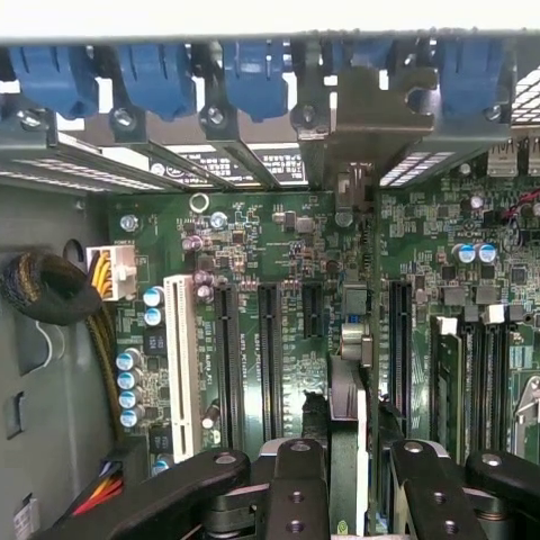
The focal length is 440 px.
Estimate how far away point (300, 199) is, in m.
0.206
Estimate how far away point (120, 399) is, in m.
0.203
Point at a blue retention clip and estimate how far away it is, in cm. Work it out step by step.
Pixel: (149, 80)
Edges: (125, 87), (190, 74)
Span in pixels = sqrt((190 - 125)^2 + (87 - 74)^2) = 66 px
Physical span: about 1.2 cm
Depth = focal length * physical span / span in pixels = 440 * 1.2 / 66 = 8.0 cm
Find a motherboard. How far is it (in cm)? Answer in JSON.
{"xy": [273, 281], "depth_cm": 20.9}
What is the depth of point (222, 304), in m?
0.207
